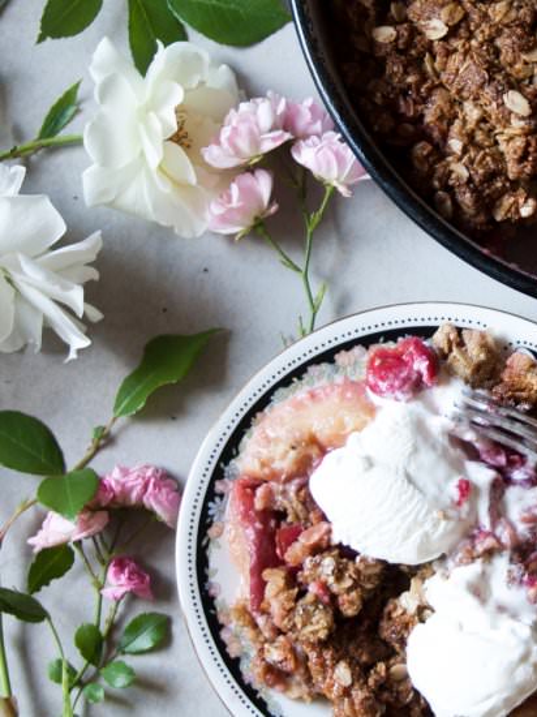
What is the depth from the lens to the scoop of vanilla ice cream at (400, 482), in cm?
70.7
